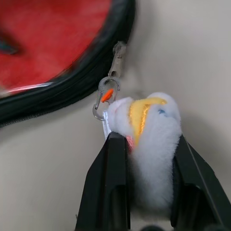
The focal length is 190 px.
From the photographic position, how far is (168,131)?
69 mm

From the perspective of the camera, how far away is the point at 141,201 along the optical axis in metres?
0.066

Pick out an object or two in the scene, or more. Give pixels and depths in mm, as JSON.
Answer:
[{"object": "charm", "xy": [145, 140], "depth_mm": 69}]

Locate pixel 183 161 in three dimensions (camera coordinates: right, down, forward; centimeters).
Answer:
(2.3, 1.5, 6.2)

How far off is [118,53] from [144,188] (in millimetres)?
91

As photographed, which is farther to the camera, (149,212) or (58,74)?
(58,74)

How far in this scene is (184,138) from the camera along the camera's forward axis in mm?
72

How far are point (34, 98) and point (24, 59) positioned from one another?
0.096 feet

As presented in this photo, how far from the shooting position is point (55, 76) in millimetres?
120

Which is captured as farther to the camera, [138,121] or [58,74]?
[58,74]

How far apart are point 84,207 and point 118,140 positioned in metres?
0.027

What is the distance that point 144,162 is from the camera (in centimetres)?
6.7

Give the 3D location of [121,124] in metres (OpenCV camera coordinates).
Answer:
(0.003, 0.004, 0.078)

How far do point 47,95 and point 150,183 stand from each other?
0.283 feet

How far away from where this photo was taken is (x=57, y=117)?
12.8 cm

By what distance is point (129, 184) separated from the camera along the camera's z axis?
6.9cm

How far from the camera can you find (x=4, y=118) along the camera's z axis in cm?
12.5

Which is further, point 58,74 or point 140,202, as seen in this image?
point 58,74
